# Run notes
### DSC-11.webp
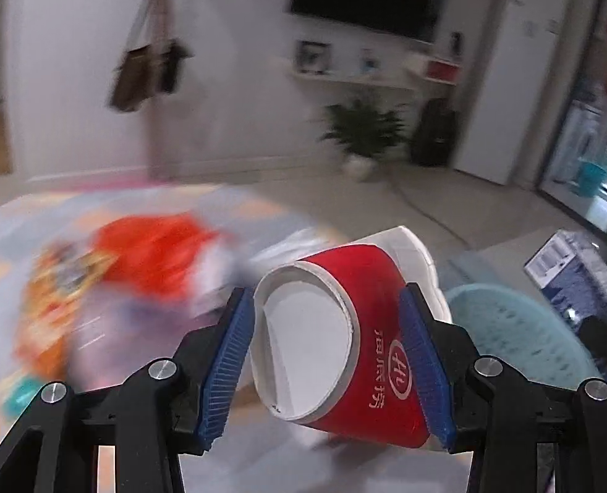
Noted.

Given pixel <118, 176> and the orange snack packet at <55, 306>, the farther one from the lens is pixel <118, 176>.
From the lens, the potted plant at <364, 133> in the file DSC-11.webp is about 7 feet away.
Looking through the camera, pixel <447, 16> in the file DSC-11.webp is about 7 feet away.
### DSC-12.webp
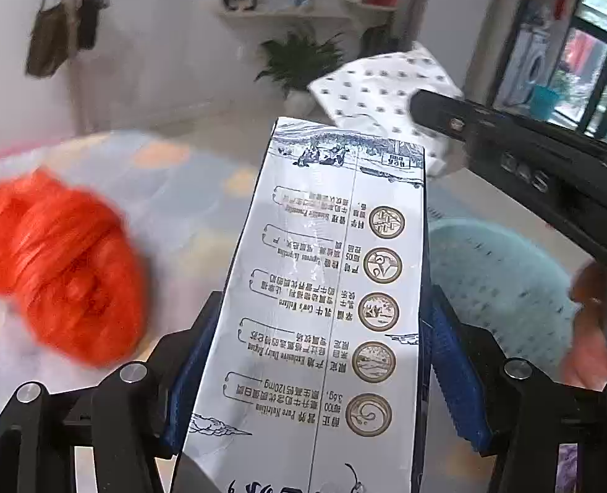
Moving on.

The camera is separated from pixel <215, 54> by 6 feet.
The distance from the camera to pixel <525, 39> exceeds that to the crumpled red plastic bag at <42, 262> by 8 feet.
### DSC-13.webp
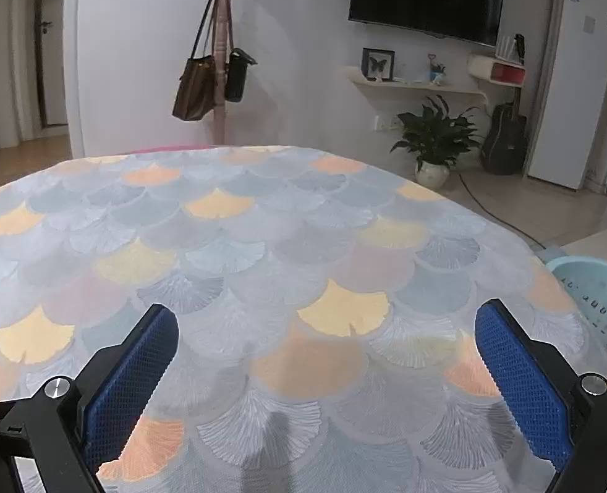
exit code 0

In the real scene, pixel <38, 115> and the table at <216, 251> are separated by 11 feet, point to point.
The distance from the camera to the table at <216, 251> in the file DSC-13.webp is 1 foot.
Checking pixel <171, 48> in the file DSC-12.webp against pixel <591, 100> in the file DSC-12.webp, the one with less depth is pixel <171, 48> in the file DSC-12.webp.
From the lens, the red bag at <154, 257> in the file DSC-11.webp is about 1 foot away.
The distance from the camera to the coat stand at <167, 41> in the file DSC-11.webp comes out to 4 feet.
